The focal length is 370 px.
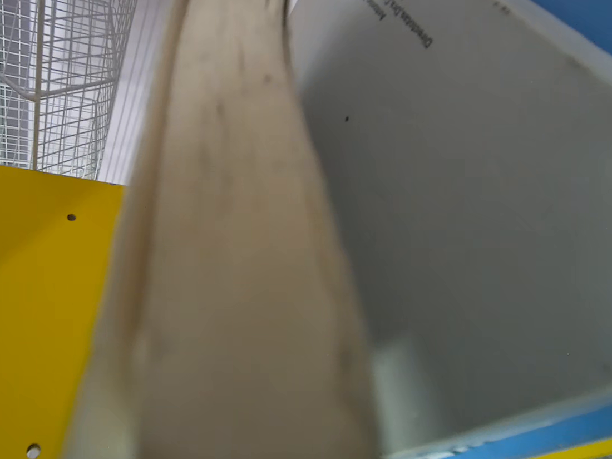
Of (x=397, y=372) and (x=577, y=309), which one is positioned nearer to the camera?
(x=577, y=309)

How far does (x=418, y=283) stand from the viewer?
106 mm

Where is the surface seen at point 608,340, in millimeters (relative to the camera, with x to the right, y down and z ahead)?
(47, 16, 76)

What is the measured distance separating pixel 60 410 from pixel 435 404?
0.18 meters

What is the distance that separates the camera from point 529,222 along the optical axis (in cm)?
8.5

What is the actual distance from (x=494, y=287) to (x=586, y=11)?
0.09 metres

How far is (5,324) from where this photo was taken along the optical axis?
0.18 m

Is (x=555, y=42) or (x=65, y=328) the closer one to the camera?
(x=555, y=42)

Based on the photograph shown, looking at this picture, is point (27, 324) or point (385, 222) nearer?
point (385, 222)

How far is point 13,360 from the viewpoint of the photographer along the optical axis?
17.5 cm

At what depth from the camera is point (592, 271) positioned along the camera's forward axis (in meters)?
0.08

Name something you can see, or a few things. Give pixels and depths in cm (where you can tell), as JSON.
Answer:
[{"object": "black wolf-eye book", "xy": [224, 203]}, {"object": "white Spanish-text book", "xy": [491, 203], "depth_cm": 9.1}]

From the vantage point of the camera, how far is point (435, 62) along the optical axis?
104 mm

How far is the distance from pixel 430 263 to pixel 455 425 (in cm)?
3.3

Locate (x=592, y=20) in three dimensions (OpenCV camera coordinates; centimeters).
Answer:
(7.8, -5.6, 11.9)

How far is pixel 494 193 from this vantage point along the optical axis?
0.09 m

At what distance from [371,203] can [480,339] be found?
1.67 inches

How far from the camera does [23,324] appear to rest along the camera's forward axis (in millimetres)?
185
